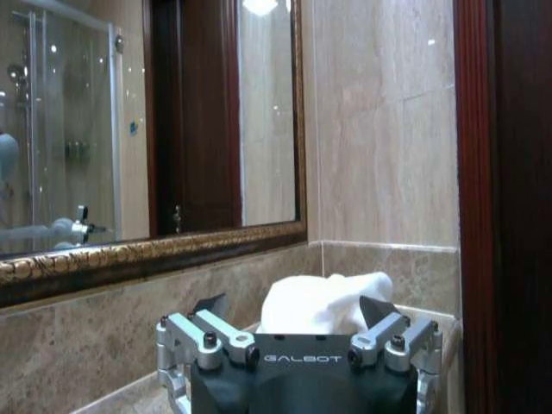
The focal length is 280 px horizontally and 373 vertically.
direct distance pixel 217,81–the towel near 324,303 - 108.1 centimetres
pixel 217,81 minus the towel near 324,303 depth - 81.2 centimetres
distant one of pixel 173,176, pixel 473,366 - pixel 173,176
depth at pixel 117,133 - 188.1 centimetres
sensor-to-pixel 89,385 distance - 42.3 centimetres
